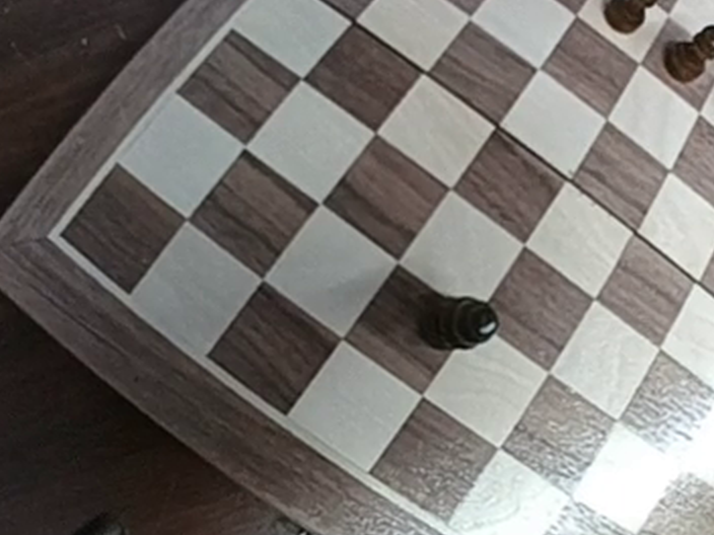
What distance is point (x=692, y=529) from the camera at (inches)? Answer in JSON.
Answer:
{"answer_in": 8.3}
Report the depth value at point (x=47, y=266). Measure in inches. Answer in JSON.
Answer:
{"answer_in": 8.0}
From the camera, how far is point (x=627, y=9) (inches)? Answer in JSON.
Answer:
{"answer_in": 8.9}
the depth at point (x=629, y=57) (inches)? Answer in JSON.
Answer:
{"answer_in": 9.2}
